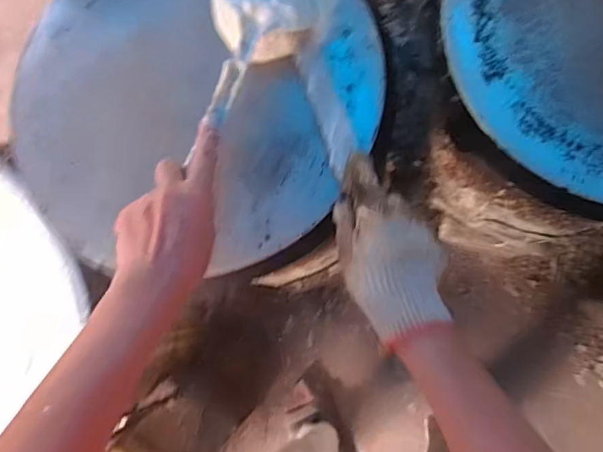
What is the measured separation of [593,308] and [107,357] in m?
1.153

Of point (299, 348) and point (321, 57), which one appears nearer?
point (321, 57)

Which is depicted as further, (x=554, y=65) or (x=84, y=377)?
(x=554, y=65)

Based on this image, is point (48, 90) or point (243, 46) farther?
point (48, 90)

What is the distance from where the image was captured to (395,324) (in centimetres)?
38.6

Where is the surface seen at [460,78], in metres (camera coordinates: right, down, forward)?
(0.155, -0.143, 0.473)

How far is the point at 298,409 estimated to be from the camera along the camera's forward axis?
4.159ft

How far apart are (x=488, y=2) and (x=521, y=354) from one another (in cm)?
99.4

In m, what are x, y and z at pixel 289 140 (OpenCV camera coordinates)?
(-0.009, -0.083, 0.501)

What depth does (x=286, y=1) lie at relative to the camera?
450mm

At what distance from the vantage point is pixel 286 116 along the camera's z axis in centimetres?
50.2

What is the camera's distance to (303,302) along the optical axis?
1.330 m

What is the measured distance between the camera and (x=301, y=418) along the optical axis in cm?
125.7

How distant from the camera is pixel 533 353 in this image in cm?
121.7

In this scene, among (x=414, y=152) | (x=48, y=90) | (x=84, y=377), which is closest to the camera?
(x=84, y=377)

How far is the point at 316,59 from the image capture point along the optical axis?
0.491 m

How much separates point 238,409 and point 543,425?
28.91 inches

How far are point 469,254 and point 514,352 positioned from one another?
267 mm

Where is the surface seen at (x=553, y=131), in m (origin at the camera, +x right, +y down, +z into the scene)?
(0.236, -0.088, 0.450)

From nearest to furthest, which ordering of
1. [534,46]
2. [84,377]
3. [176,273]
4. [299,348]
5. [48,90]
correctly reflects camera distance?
1. [84,377]
2. [176,273]
3. [534,46]
4. [48,90]
5. [299,348]

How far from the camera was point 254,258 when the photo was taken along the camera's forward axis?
0.492 metres

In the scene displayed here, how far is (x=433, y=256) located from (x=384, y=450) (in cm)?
96.4

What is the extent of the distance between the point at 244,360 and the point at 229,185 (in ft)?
2.960
